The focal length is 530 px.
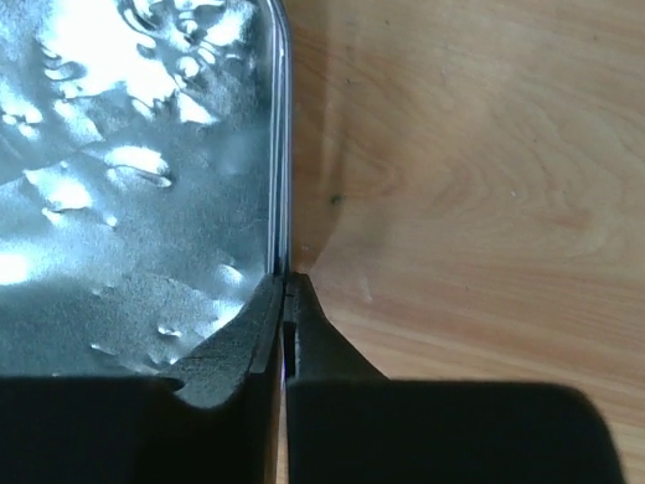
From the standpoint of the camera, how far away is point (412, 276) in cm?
15.4

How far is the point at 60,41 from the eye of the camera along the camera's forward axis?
12.0 centimetres

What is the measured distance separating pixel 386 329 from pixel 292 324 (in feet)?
0.22

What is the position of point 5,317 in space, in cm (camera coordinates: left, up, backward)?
(10.2, -2.4, -16.9)

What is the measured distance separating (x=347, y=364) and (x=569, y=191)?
0.271ft

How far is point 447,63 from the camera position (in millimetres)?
118

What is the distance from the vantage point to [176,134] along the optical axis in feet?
0.43

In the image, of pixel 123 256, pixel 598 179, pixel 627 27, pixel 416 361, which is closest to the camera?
pixel 627 27

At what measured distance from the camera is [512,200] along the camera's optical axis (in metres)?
0.14

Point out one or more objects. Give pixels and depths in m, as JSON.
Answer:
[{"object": "silver tin lid", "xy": [36, 148], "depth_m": 0.135}]

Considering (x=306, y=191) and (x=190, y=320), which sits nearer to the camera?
(x=306, y=191)

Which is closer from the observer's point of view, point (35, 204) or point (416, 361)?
point (35, 204)

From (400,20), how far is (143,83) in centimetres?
6.1

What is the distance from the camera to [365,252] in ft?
0.49

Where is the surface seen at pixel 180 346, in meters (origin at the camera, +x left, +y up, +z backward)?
(0.045, -0.033, -0.170)

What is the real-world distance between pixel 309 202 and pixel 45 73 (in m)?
0.07

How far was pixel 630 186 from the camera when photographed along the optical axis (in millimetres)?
133

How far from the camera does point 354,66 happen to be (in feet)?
0.39
